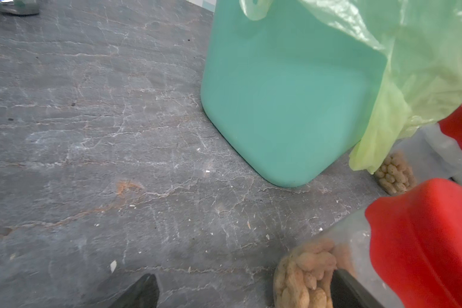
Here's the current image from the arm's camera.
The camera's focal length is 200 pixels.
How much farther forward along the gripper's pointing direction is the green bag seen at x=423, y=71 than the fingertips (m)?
0.06 meters
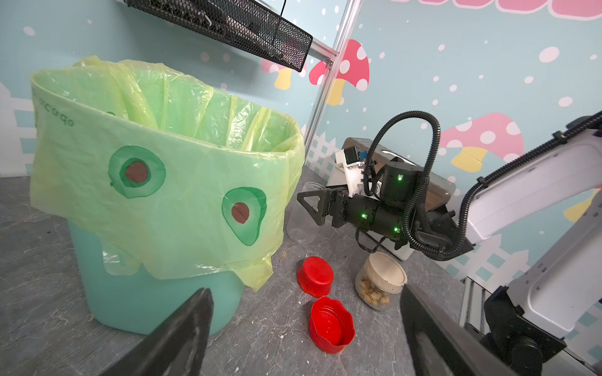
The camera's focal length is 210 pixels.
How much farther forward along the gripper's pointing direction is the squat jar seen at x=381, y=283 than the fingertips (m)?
0.21 meters
